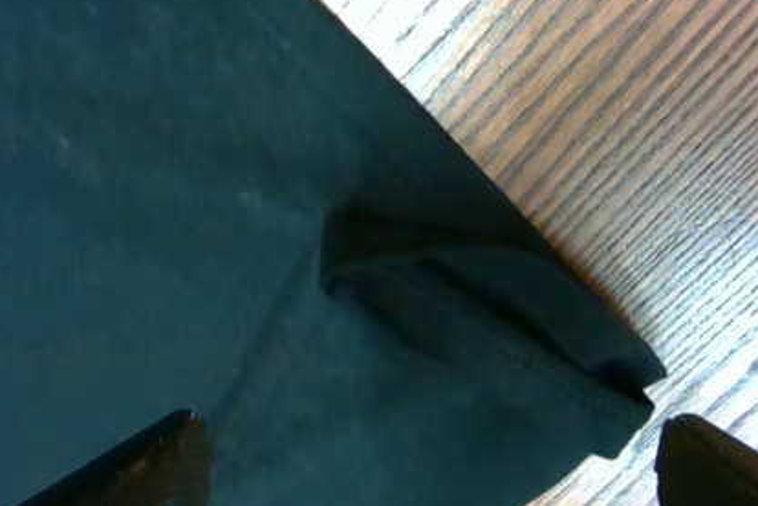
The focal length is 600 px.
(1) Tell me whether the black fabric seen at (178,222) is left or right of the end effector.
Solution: Left, judging by the image.
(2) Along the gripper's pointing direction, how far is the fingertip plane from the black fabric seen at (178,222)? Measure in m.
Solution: It's 0.103 m.
